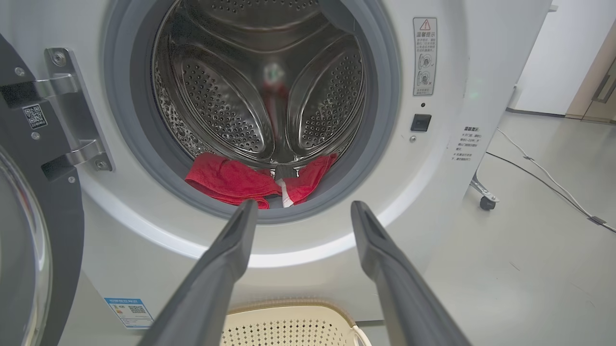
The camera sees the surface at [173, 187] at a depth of 319 mm.
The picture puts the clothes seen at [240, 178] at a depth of 375 mm.
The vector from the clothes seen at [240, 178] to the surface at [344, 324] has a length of 314 mm.
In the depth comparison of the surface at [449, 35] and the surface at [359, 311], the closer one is the surface at [449, 35].
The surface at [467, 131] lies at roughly 286 mm from the camera.
